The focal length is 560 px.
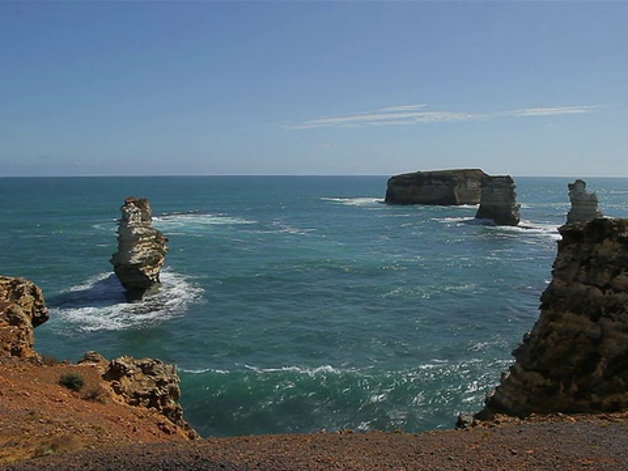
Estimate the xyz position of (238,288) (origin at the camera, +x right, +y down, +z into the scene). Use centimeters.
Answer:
(-590, 419, 4426)

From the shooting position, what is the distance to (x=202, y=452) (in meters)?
10.5

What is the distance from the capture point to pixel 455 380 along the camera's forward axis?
25384 millimetres

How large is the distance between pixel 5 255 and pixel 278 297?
104ft

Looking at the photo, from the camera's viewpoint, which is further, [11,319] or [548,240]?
[548,240]

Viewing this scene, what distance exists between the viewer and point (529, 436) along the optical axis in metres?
11.1

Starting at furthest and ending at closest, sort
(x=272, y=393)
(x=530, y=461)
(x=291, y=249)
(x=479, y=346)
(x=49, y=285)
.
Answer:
1. (x=291, y=249)
2. (x=49, y=285)
3. (x=479, y=346)
4. (x=272, y=393)
5. (x=530, y=461)

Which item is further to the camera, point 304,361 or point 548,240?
point 548,240

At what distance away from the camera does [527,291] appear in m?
42.3

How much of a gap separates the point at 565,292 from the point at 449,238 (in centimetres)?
5579

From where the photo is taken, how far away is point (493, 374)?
25757mm

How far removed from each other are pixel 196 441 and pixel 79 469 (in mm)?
2450

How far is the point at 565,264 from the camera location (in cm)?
1767

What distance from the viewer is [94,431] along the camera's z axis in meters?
13.1

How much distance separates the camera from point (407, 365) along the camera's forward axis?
2734cm

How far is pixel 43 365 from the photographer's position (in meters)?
17.6

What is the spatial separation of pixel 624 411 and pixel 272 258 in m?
46.4

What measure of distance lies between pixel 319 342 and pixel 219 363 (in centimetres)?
588

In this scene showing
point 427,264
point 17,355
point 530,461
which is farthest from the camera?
point 427,264

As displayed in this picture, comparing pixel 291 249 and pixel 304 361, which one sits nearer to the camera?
pixel 304 361

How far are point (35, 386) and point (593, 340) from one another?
15778 mm

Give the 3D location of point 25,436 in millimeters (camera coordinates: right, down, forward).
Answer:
(-6166, 4303, 12218)

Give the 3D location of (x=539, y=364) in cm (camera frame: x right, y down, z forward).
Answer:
(700, 400, 1701)
